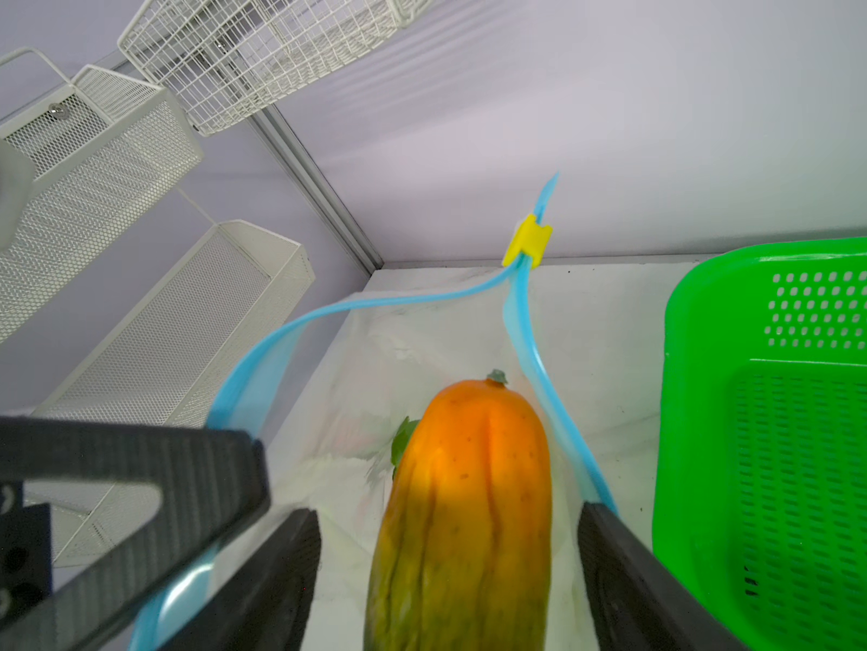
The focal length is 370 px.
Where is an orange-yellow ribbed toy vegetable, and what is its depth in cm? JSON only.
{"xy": [463, 550], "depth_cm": 8.2}
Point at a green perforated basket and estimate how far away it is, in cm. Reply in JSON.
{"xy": [814, 509], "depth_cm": 24.6}
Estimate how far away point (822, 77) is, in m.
0.270
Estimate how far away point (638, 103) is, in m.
0.334
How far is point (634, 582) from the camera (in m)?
0.070
